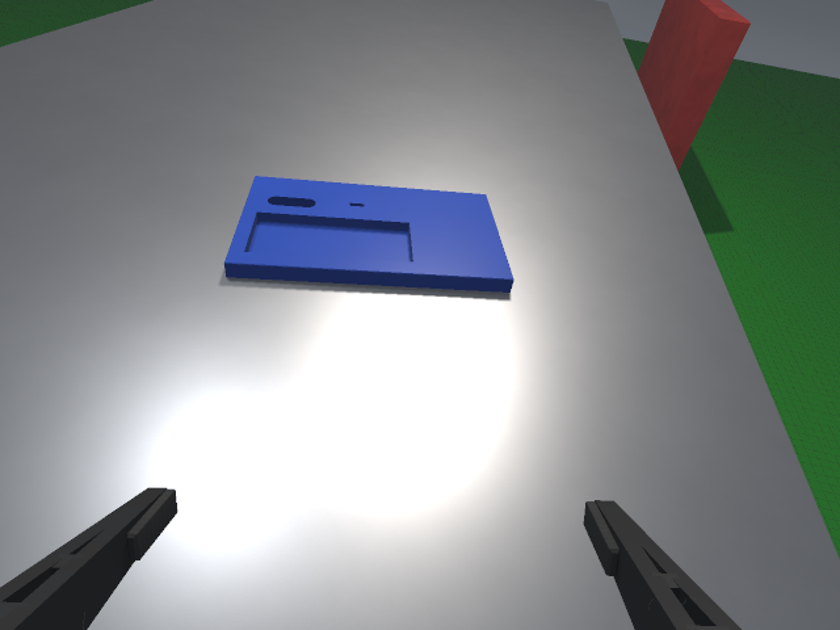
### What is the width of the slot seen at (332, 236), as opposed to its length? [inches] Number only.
2.1

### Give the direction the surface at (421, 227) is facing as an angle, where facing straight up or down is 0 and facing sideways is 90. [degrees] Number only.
0

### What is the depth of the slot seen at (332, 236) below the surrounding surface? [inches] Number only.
0.3

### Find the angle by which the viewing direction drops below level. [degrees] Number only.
41

